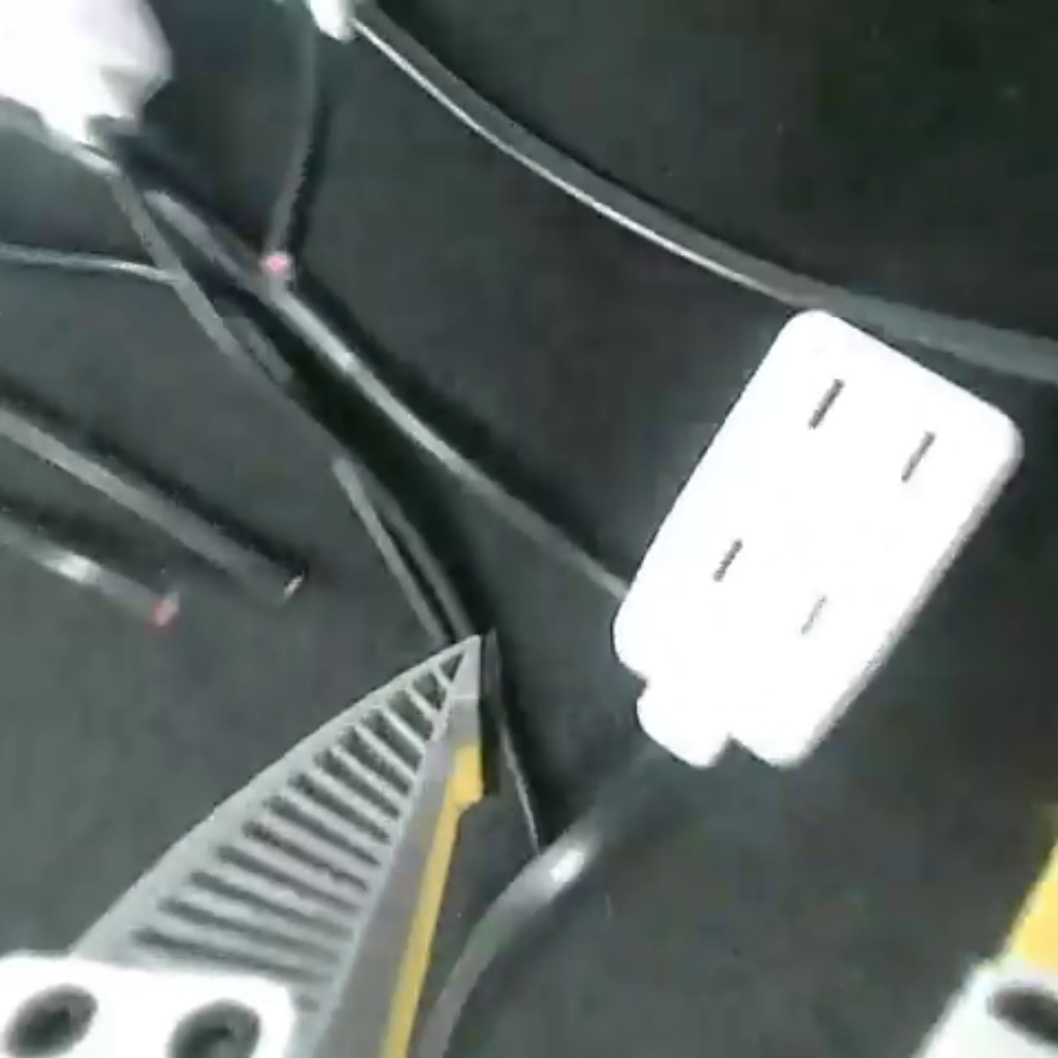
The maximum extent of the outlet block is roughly 6.1cm.
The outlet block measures 3.4cm across.
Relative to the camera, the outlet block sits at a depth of 13.1cm.
